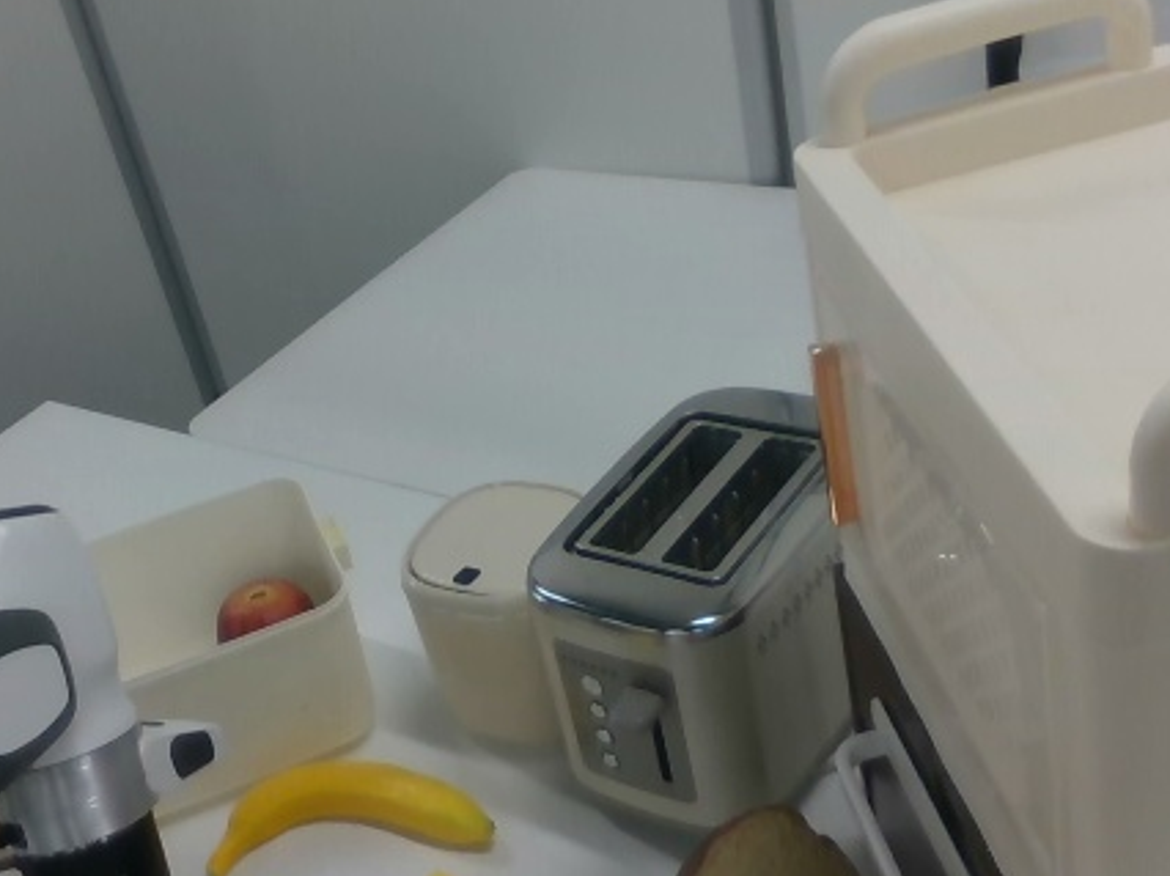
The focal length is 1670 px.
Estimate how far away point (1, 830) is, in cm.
87.8
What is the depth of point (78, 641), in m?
0.87
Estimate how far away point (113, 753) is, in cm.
88.4
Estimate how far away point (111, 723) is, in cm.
88.6
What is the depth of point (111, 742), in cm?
88.3
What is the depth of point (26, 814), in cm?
87.1
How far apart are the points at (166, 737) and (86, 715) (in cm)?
6.2
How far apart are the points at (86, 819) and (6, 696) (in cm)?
10.6
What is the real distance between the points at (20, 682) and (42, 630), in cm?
3.6
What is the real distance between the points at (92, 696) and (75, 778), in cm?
4.3
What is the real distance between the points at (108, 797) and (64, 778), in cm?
2.7
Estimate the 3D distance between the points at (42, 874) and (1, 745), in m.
0.12
